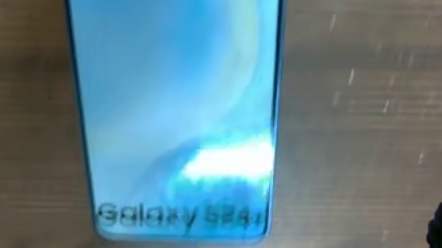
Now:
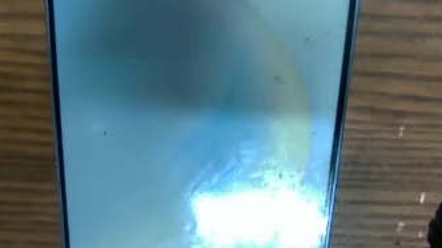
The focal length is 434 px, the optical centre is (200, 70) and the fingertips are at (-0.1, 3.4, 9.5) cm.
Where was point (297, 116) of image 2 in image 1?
[250, 25]
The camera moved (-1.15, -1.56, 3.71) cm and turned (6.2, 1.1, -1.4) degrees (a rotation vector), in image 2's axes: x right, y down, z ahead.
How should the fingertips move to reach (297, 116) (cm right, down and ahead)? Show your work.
Same point in image 1: (250, 25)
Lens distortion: small
Corrected for the turn = (250, 25) rotated by (-6.2, -1.1, 1.4) degrees = (242, 73)
Shift in x = 242 − 297 = -55 px
Pixels from centre = 242 − 200 = 42 px
Depth = (focal length × move right − pixels from centre × move ahead) ÷ shift = (434 × (-1.15) − 42 × 3.71) ÷ (-55) = (-499.1 − 155.82) ÷ (-55) = -654.92 ÷ (-55) = 11.9 cm
Right of the camera = (x − centre x) × depth ÷ focal length = (297 − 200) × 11.9 ÷ 434 = 2.7 cm
Down from the camera = (y − centre y) × depth ÷ focal length = (116 − 70) × 11.9 ÷ 434 = 1.3 cm
From the fingertips = (right, down, depth) − fingertips = (2.7, 1.3, 11.9) − (-0.1, 3.4, 9.5) = (2.8, -2.1, 2.4) cm
Would closing now pinch that exact spot? no
